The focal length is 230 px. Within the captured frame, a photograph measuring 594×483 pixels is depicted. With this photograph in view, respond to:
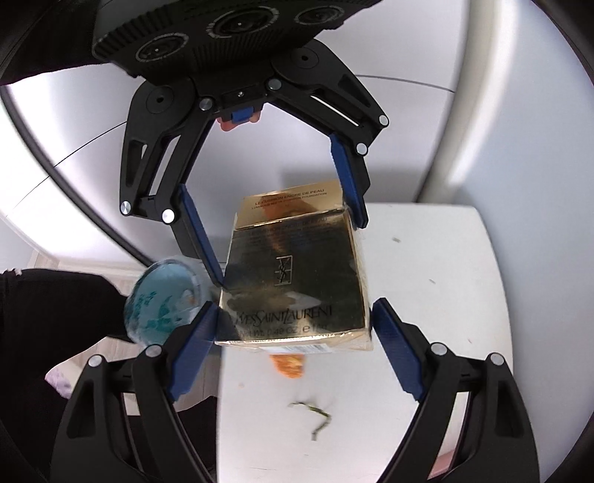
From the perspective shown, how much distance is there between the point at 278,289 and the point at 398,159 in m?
0.320

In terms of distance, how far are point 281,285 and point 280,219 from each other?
45 mm

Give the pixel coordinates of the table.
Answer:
(445,278)

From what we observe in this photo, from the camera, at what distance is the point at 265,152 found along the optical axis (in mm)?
346

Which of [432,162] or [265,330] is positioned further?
[432,162]

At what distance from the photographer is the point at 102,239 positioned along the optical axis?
622 mm

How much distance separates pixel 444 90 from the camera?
0.203 meters

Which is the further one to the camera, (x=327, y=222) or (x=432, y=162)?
(x=432, y=162)

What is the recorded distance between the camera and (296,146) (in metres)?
0.333

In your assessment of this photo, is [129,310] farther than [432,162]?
Yes

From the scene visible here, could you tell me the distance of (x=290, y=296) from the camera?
108mm

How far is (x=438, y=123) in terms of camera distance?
24.8 cm

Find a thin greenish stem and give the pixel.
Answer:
(325, 414)

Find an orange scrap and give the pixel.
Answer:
(290, 366)

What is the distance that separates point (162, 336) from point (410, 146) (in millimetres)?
695

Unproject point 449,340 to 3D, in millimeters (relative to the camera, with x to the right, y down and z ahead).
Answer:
(155, 93, 178)

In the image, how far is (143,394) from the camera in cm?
4.6

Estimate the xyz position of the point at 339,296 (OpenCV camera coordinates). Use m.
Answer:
(0.020, 0.022, 0.101)

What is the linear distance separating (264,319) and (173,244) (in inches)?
26.23

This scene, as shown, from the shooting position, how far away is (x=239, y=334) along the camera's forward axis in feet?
0.336
